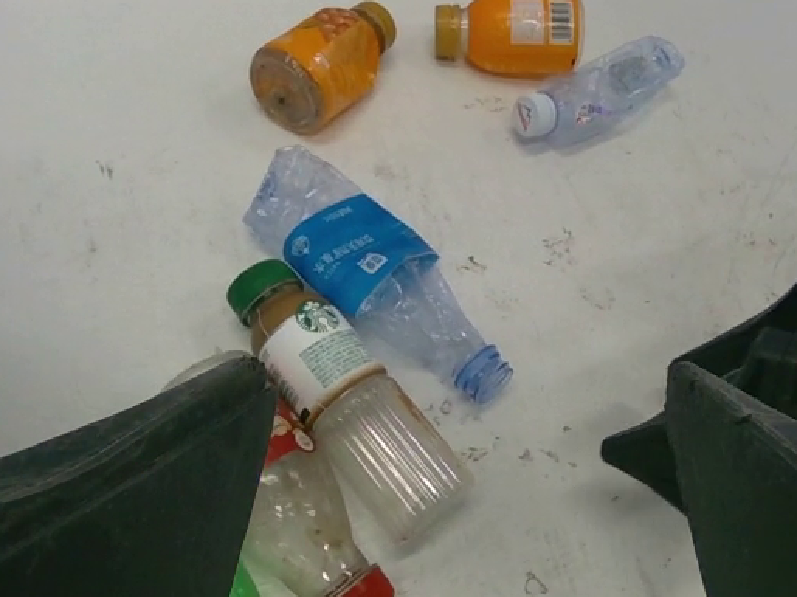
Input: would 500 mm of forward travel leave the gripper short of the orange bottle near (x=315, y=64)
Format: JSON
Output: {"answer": false}
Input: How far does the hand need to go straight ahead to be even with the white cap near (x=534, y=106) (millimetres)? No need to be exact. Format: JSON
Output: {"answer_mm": 342}
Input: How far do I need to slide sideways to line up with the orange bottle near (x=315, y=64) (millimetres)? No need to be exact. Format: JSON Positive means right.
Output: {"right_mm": -112}
